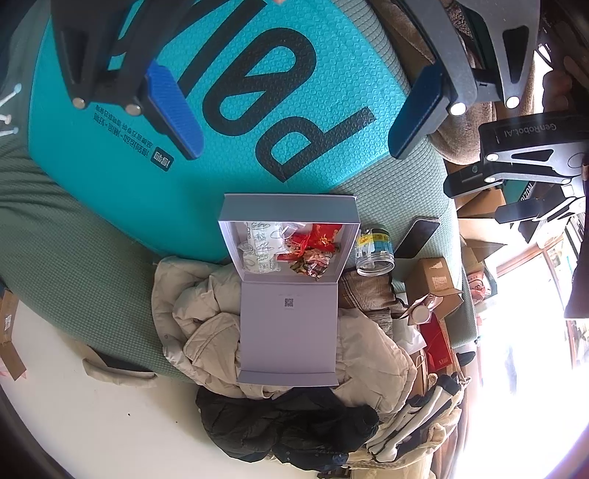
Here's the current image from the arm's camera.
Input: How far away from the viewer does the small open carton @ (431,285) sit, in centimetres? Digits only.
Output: 47
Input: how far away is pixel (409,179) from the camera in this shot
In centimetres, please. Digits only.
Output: 34
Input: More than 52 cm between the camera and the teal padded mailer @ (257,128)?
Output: No.
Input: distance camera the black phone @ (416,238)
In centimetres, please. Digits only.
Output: 45
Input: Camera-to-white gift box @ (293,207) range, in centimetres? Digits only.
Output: 36
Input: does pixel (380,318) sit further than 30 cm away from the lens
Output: Yes.
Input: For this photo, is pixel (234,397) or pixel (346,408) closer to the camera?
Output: pixel (346,408)
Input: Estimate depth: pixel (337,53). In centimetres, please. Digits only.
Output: 20
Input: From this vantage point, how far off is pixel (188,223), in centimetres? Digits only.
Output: 44
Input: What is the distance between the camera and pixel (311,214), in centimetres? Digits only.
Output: 35
